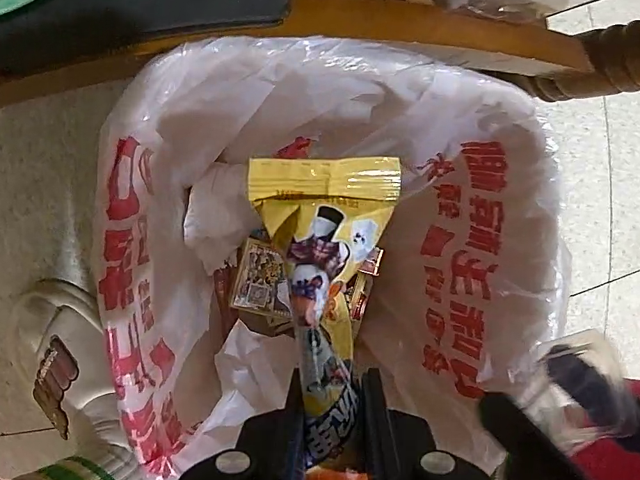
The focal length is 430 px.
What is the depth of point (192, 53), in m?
0.14
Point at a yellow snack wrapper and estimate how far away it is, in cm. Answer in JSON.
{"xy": [325, 212], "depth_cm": 10.4}
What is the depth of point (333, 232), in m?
0.10
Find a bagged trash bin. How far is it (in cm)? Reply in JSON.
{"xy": [468, 291], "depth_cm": 26.8}
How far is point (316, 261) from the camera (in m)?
0.10
